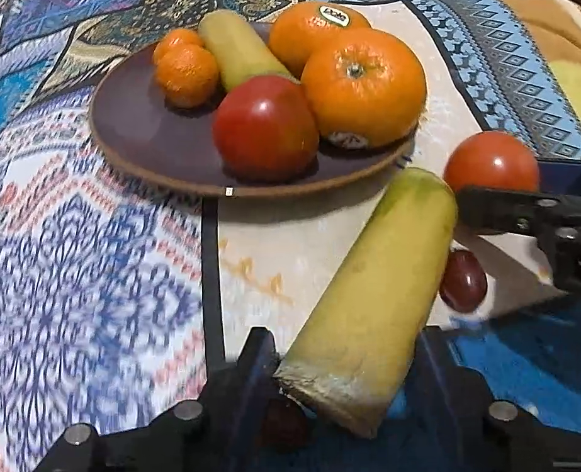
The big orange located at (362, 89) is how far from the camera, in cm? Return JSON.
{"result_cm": 16.3}
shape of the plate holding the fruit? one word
round
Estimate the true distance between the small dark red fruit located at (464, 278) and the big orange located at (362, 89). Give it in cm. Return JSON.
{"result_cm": 9.5}
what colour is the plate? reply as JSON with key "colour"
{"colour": "brown"}
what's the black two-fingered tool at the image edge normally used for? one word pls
gripping
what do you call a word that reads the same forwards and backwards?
a palindrome
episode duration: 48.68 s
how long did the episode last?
48.68 s
